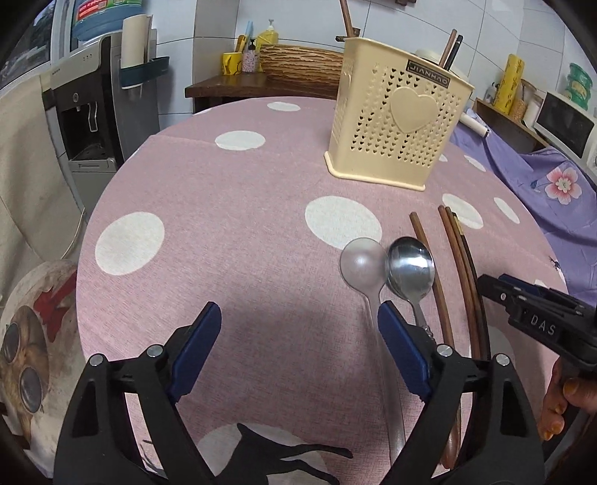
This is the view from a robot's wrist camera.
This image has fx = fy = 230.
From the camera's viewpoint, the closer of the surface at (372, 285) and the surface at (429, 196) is the surface at (372, 285).
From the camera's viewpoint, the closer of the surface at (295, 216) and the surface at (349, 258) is the surface at (349, 258).
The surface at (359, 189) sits 24 cm from the camera.
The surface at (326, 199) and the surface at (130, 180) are 22 cm apart.
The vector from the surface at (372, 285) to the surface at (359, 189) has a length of 12 cm.
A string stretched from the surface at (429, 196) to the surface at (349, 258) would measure 18 cm.
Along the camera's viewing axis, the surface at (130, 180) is 20 cm out.
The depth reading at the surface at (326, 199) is 22 cm.
